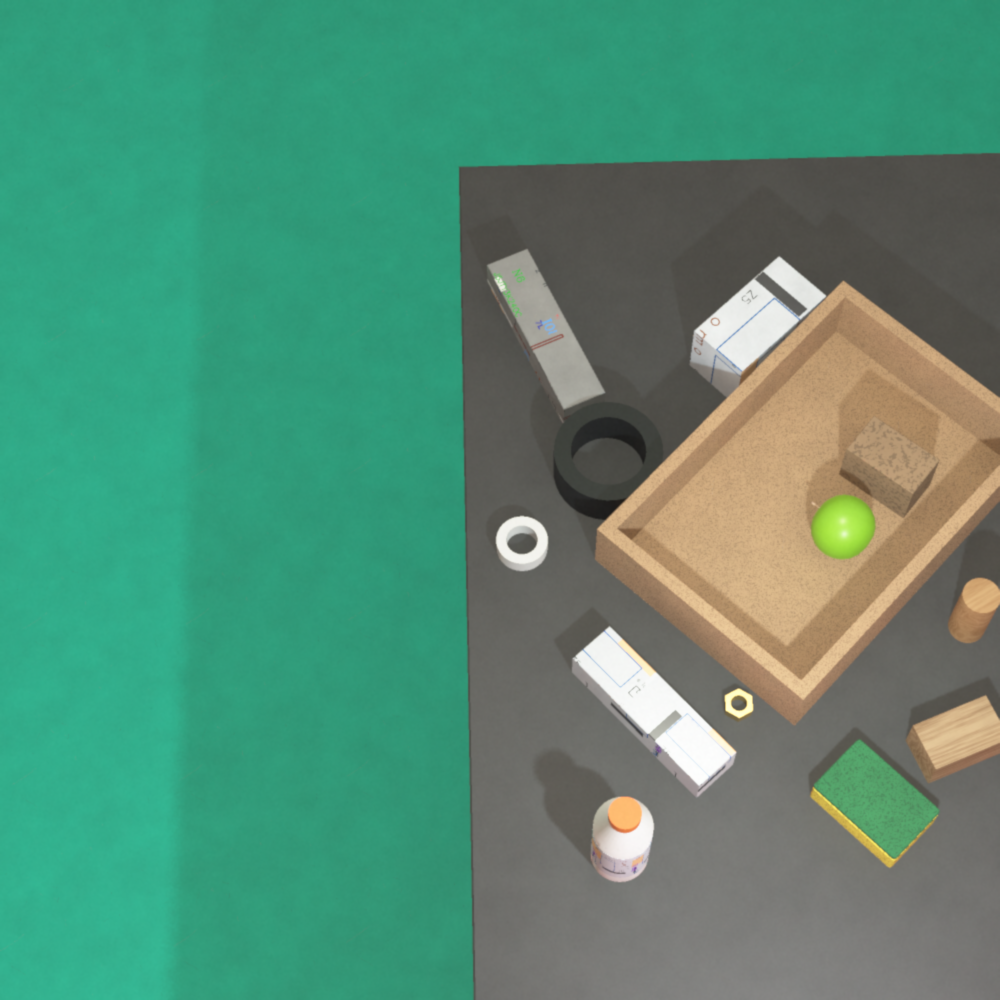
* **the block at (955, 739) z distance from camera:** 2.05m
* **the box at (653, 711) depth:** 2.07m
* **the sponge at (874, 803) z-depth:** 2.04m
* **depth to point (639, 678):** 2.09m
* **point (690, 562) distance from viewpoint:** 2.18m
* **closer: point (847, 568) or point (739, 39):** Point (847, 568)
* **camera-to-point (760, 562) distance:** 2.18m
